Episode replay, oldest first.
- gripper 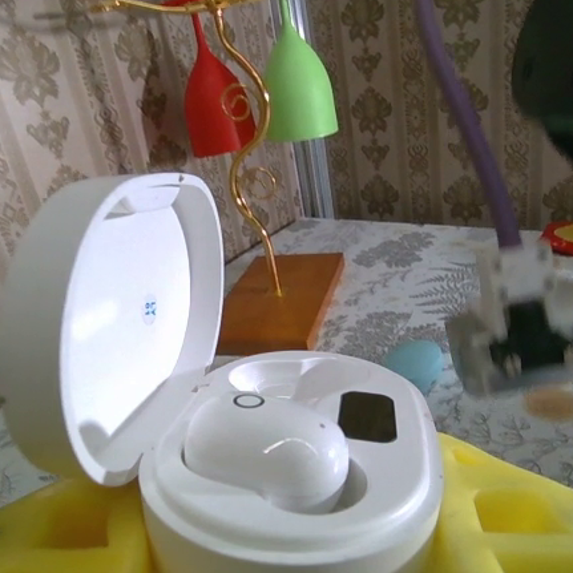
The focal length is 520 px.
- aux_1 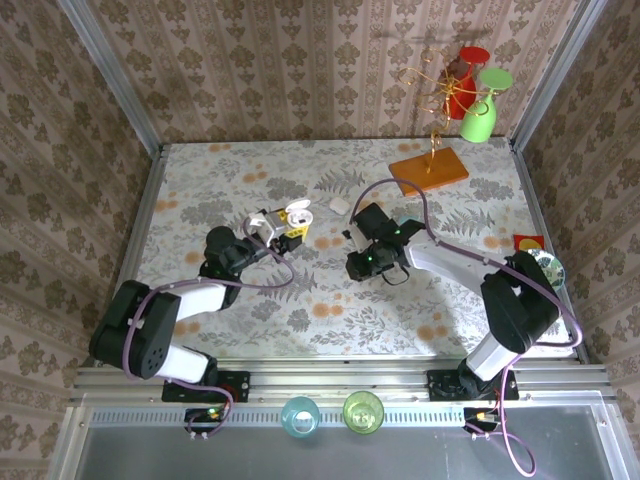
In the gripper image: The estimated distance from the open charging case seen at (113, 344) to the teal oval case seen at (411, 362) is 36.4 cm.
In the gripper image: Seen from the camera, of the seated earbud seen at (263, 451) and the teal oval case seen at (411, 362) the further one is the teal oval case.
